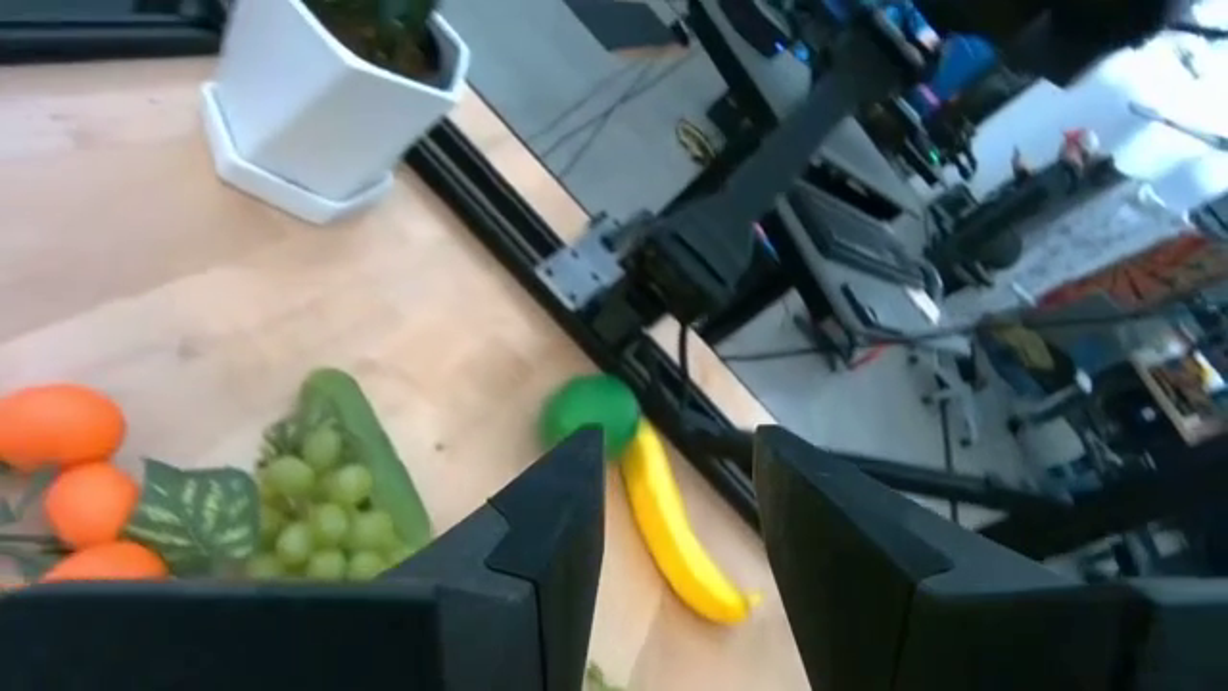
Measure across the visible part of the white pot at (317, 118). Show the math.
Actual size ≈ 15.5 cm
Edges: (206, 100), (432, 125)
Size in pixels = √((432 − 206)² + (125 − 100)²) = 227 px
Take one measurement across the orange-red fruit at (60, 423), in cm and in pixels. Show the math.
Actual size ≈ 3.4 cm
Edges: (55, 383), (66, 463)
Size in pixels = √((66 − 55)² + (463 − 383)²) = 81 px
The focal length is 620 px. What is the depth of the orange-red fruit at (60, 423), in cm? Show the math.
Depth = focal length × actual size ÷ size in pixels = 620 × 3.4 ÷ 81 = 26.0 cm
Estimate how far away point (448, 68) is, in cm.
42.2
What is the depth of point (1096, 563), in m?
3.835
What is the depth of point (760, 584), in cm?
55.7
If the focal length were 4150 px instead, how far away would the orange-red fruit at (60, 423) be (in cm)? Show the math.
Depth = focal length × actual size ÷ size in pixels = 4150 × 3.4 ÷ 81 = 174.2 cm
